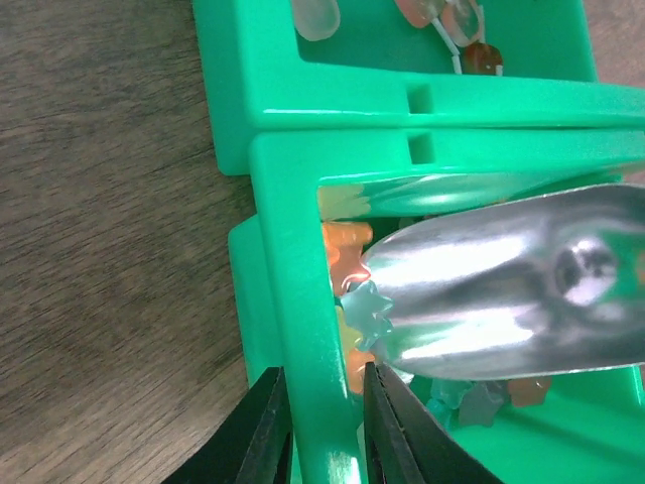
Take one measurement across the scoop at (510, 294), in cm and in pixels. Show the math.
Physical size: about 5.8 cm
Endpoints: (501, 204), (519, 377)
Apparent size = sqrt((519 - 501)^2 + (377 - 204)^2) = 174 px
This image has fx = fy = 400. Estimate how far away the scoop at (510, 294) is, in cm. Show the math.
Distance = focal length * physical size / apparent size = 400 * 5.8 / 174 = 13.3 cm
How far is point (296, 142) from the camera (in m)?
0.081
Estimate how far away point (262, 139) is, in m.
0.078
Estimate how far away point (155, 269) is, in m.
0.130
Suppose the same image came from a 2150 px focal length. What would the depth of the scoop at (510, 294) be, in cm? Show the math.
Distance = focal length * physical size / apparent size = 2150 * 5.8 / 174 = 71.7 cm
